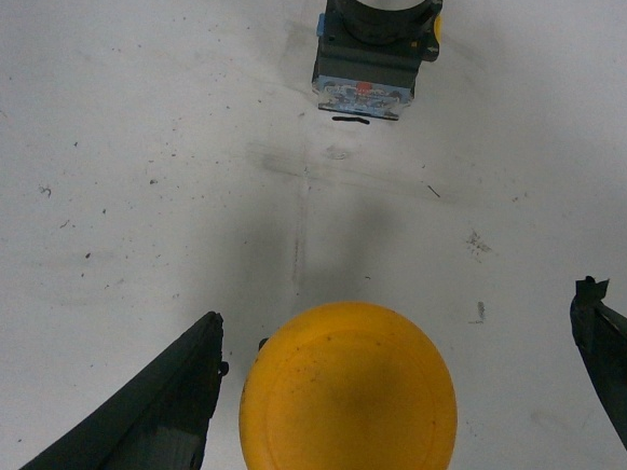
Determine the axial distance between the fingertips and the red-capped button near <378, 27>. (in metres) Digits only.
0.058

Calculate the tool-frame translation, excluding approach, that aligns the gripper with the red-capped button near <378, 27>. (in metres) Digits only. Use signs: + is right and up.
[0.001, 0.055]

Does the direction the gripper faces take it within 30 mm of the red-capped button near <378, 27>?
No.

